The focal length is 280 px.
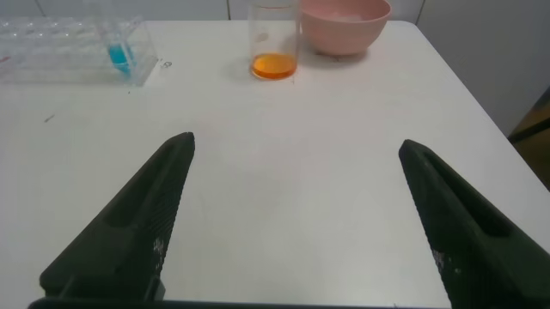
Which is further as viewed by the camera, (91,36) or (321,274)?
(91,36)

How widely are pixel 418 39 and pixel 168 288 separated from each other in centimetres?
56.8

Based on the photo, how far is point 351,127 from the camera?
0.349 m

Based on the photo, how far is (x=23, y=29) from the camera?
1.359 feet

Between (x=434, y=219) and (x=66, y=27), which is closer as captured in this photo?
(x=434, y=219)

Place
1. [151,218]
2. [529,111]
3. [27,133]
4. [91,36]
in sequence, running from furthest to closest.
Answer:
[529,111] > [91,36] > [27,133] > [151,218]

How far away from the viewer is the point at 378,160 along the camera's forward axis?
12.19 inches

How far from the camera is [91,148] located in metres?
0.329

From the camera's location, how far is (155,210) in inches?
3.27

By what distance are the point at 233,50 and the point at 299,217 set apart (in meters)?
0.353

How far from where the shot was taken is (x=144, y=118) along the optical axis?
0.368 meters

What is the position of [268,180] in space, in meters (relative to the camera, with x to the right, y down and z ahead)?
(-0.005, 0.024, 0.291)

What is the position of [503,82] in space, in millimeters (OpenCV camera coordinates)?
(578, -188, 693)

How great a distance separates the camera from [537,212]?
0.856ft

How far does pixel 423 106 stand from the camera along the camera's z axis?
377mm

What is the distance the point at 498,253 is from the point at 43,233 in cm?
32.8

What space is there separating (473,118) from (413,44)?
0.216 meters
